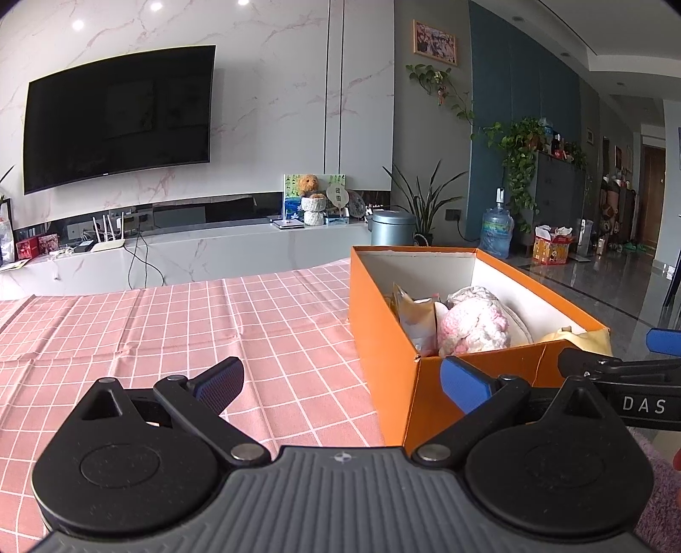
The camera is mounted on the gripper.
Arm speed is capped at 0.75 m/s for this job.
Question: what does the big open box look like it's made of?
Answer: It looks like cardboard.

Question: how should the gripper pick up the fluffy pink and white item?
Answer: Close on it gently and lift it straight up so it doesn't snag on the things around it.

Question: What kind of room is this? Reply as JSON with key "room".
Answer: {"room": "living room"}

Question: which is deeper the crinkled packet at (x=415, y=315) or the pink checked tablecloth at (x=170, y=315)
Answer: The pink checked tablecloth

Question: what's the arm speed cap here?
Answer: The arm speed cap is 0.75 m/s.

